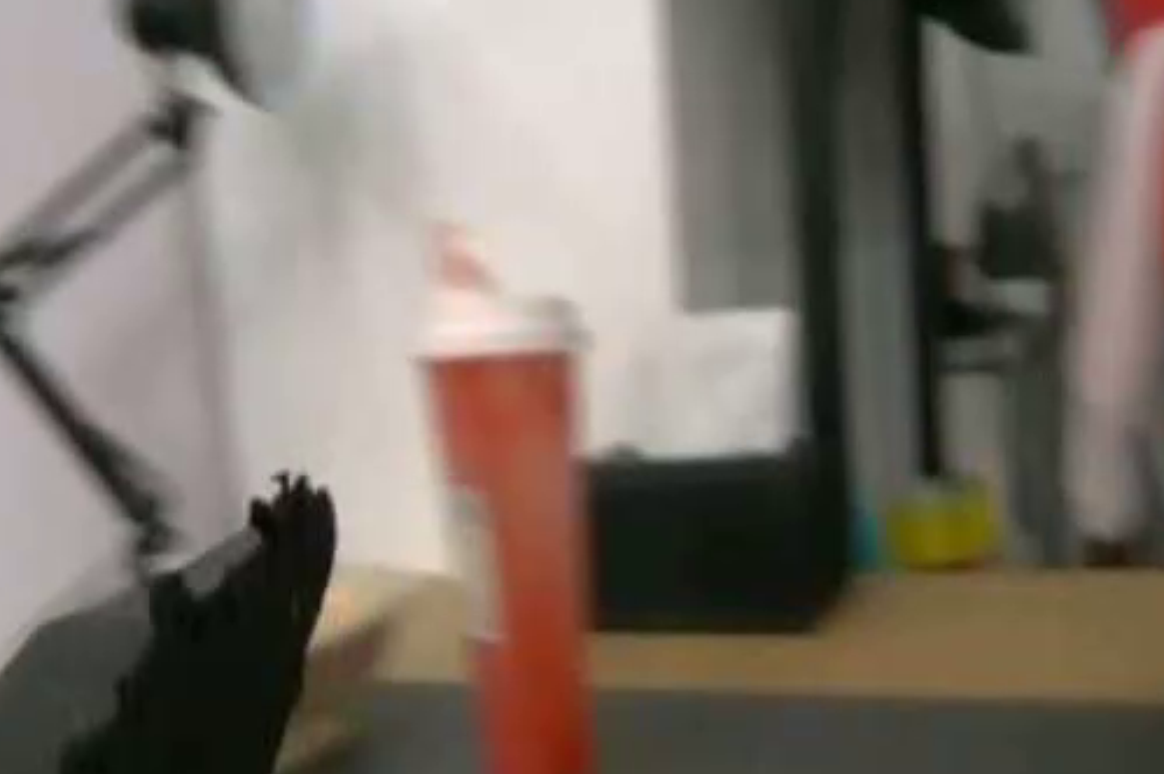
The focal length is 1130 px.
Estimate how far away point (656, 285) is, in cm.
100.7
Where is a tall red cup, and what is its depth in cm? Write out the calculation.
Position in the image: (502, 353)
Opposite edges: (455, 545), (583, 541)
Size in the image = sqrt((583 - 455)^2 + (545 - 541)^2) = 128 px
Actual size: about 6.4 cm
Depth = focal length * actual size / size in the image = 1130 * 6.4 / 128 = 56.5 cm
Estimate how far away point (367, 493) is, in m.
1.148
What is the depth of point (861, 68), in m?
1.285
